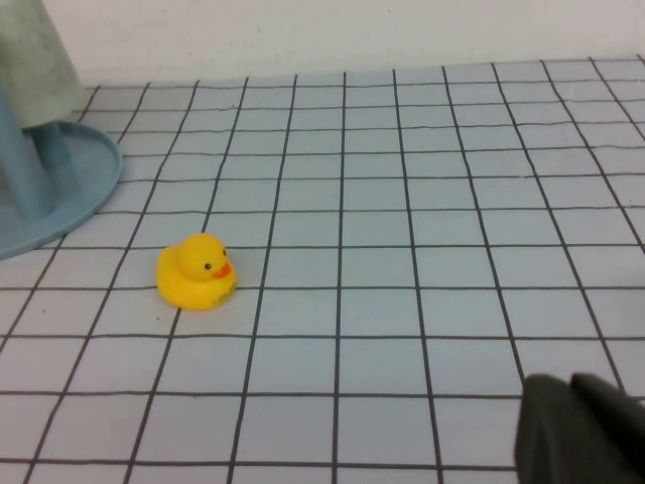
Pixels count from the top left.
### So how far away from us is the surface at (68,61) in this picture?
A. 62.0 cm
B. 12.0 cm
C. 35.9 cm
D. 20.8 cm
C

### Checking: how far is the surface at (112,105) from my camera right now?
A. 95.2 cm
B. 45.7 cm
B

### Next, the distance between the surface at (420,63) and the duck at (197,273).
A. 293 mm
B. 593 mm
A

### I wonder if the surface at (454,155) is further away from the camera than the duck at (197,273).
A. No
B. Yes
B

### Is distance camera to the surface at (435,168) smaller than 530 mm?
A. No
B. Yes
B

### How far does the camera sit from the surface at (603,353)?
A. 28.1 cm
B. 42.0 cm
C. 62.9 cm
A

